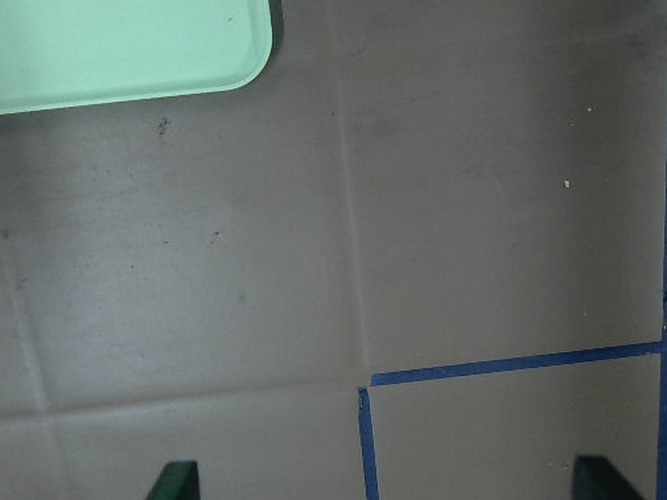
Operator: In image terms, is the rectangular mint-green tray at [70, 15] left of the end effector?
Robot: yes
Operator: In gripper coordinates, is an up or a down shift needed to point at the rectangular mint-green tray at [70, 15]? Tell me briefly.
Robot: Go up.
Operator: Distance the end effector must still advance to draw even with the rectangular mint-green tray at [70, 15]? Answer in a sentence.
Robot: Along the gripper's pointing direction, the rectangular mint-green tray at [70, 15] lies ahead of the fingertips by 9.9in.
